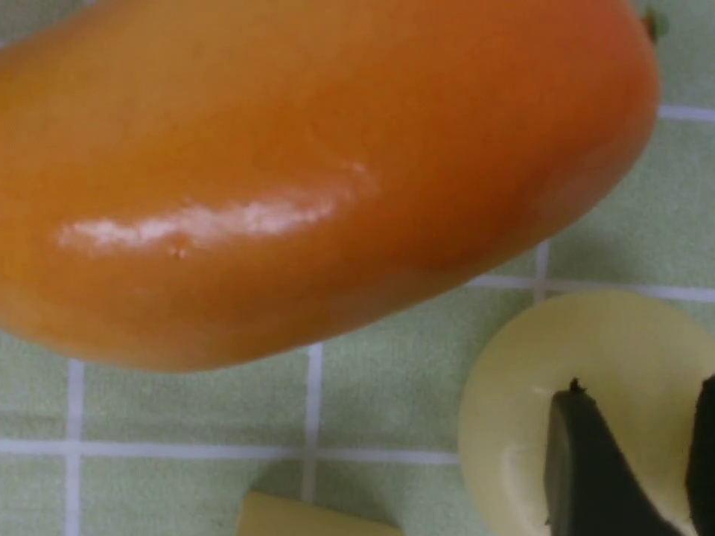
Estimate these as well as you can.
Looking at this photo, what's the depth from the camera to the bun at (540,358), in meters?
About 0.128 meters.
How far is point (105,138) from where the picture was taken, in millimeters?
Estimated at 92 millimeters.
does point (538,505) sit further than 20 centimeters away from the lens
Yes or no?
no
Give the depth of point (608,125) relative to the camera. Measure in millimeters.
It's about 100 millimeters away.
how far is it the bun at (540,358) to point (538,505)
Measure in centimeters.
approx 2.7 centimeters
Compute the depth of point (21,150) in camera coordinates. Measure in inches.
3.7 inches from the camera.
